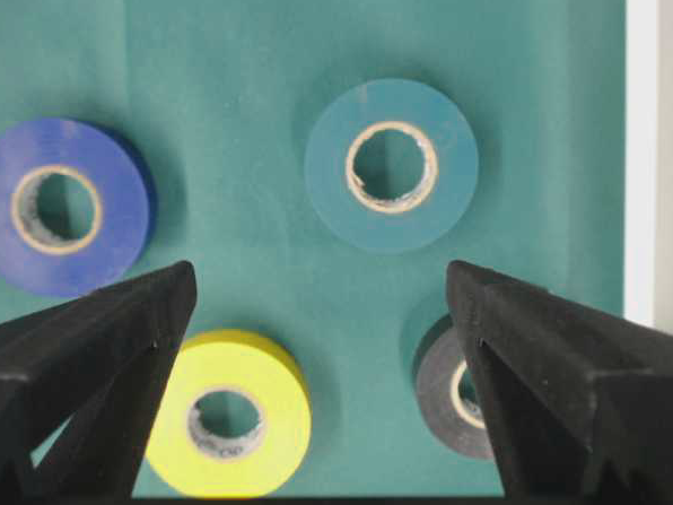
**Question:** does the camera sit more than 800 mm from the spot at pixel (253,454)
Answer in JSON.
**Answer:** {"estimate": false}

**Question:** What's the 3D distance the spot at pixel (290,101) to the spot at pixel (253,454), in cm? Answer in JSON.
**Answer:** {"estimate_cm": 15.3}

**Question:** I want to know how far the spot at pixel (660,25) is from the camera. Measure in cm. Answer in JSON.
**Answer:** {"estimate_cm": 26.6}

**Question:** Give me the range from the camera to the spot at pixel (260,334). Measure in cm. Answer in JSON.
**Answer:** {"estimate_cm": 32.2}

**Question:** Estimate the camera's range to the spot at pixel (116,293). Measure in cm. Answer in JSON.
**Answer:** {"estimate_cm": 12.5}

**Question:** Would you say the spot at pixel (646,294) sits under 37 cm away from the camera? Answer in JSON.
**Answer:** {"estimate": true}

